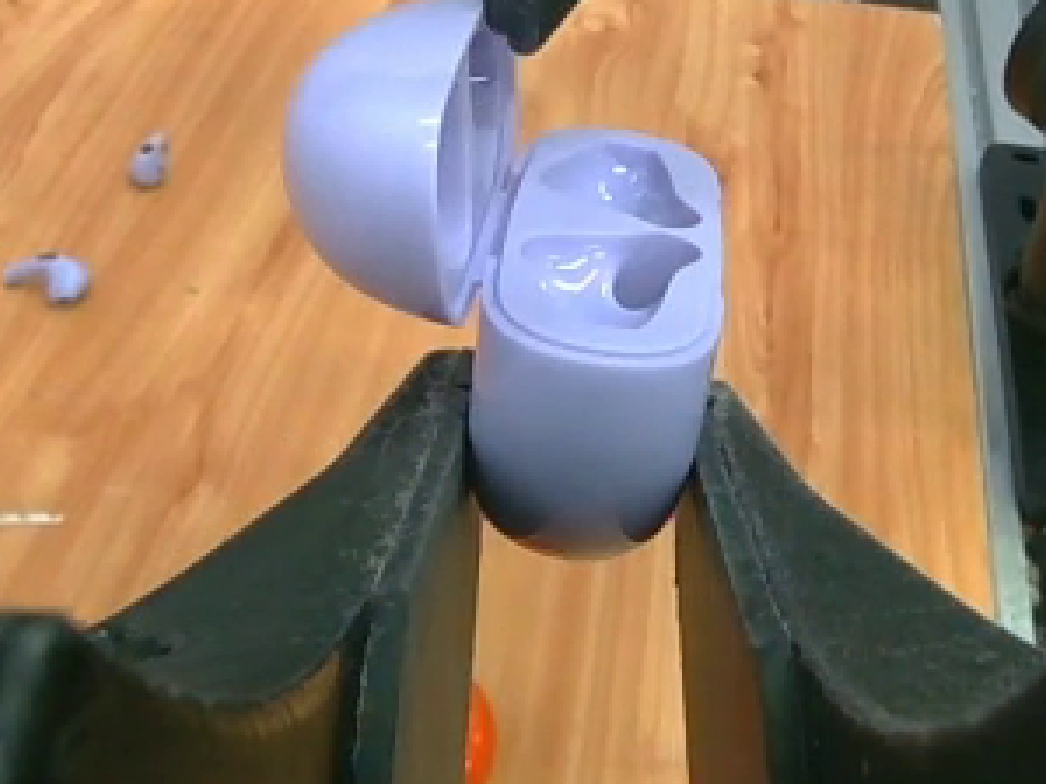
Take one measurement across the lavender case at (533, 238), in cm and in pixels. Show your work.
Physical size: about 4.6 cm
Endpoints: (390, 14), (684, 474)
Size in the image = sqrt((684 - 390)^2 + (474 - 14)^2) = 546 px
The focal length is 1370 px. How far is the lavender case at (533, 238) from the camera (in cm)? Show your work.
Distance from the camera = focal length * physical size / size in the image = 1370 * 4.6 / 546 = 11.5 cm
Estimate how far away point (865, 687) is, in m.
0.07
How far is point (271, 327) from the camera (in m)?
0.48
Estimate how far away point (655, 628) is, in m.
0.40
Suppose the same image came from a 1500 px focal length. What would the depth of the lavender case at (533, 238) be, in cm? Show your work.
Distance from the camera = focal length * physical size / size in the image = 1500 * 4.6 / 546 = 12.6 cm
